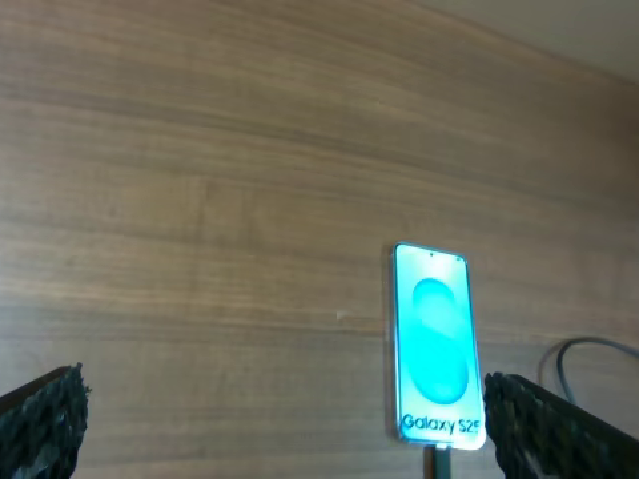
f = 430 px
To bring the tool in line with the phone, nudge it right.
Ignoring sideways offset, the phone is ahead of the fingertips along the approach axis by 6.7 in.
